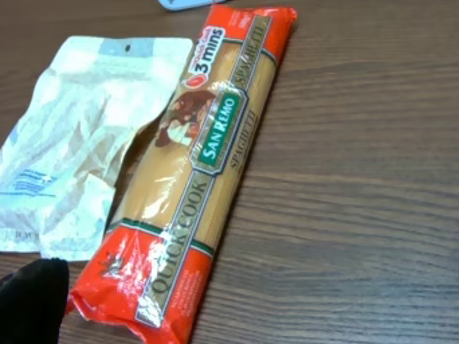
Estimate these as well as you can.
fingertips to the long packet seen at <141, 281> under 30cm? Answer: Yes.
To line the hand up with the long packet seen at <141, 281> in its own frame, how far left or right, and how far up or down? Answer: Left: 8.2cm; down: 12.5cm.
